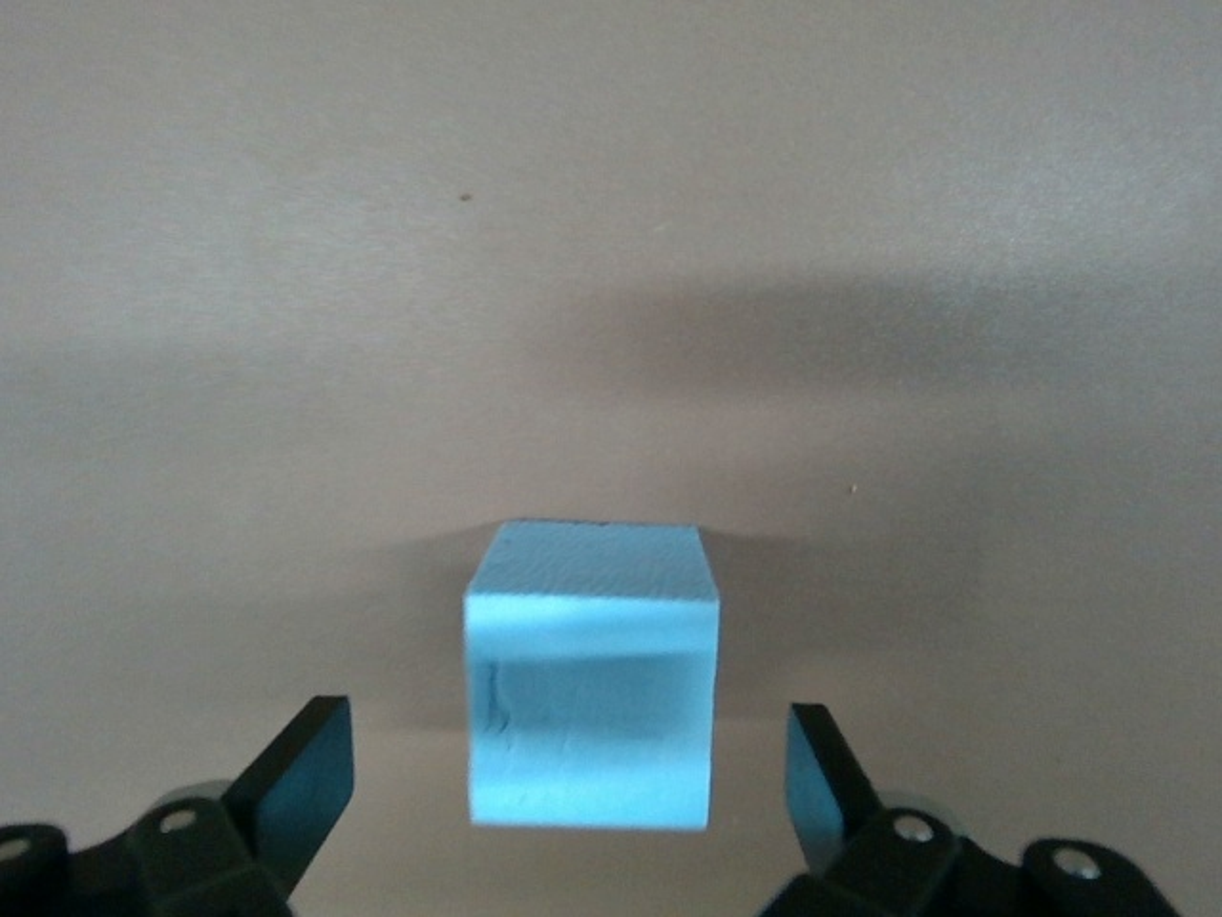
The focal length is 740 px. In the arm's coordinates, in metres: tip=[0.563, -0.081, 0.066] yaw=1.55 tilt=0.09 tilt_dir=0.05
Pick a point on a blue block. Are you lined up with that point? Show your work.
Blue block: pixel (592, 616)
Where the gripper would land: (570, 743)
Offset right in the image ≈ 0.005 m
Offset up in the image ≈ 0.031 m
Image right, in the arm's axes = (cos(yaw), sin(yaw)) = (cos(1.55), sin(1.55)) = (0.021, 1.000)
Image up, in the arm's axes = (-sin(yaw), cos(yaw)) = (-1.000, 0.021)
Move = offset right × image right + offset up × image up = 0.005 × (0.021, 1.000) + 0.031 × (-1.000, 0.021) = (-0.031, 0.006) m
New position = tip + move = (0.563, -0.081) + (-0.031, 0.006) = (0.532, -0.075) m
Distance to move = √((-0.031)² + 0.006²) = 0.032 m
Lined up (within 0.02 m)? 0.032 ≥ 0.02, so no
